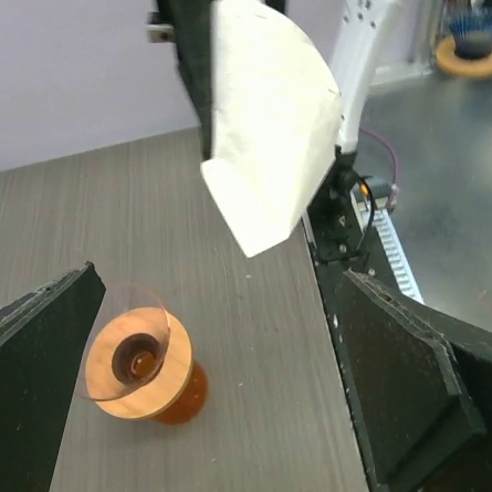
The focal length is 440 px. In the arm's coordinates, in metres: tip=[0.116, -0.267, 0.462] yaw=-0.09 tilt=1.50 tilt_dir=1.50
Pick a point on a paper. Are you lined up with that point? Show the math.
Paper: pixel (276, 100)
Spot straight below the gripper: (307, 462)
Gap right in the picture ≈ 0.027 m (measured in the arm's xy plane; from this camera angle, the point appears left of the landing spot)
Gap up in the picture ≈ 0.090 m
Picture right, in the arm's axes = (cos(yaw), sin(yaw)) = (cos(-0.09), sin(-0.09)) = (0.996, -0.090)
Picture up, in the arm's axes = (-sin(yaw), cos(yaw)) = (0.090, 0.996)
Move = gap right × picture right + gap up × picture up = 0.027 × (0.996, -0.090) + 0.090 × (0.090, 0.996) = (0.035, 0.087) m
Goal = tip + move = (0.116, -0.267) + (0.035, 0.087) = (0.151, -0.180) m
Length of the move = √(0.035² + 0.087²) = 0.094 m
Lined up (within 0.02 m)? 0.094 ≥ 0.02, so no
